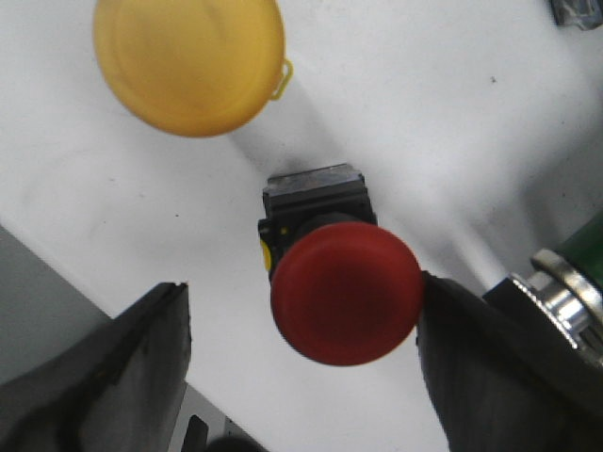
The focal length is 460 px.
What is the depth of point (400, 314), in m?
0.119
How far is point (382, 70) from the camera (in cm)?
17.4
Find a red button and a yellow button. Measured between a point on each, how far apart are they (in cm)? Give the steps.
Red button: at (349, 282), depth ≈ 11.5 cm
Yellow button: at (193, 66), depth ≈ 9.5 cm
Difference in the image plane ≈ 5.8 cm
Depth difference = 11.5 - 9.5 = 2.0 cm
Total distance = sqrt(difference in the image plane^2 + depth difference^2) = sqrt(5.8^2 + 2.0^2) = 6.1 cm
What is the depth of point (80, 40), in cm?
15.9
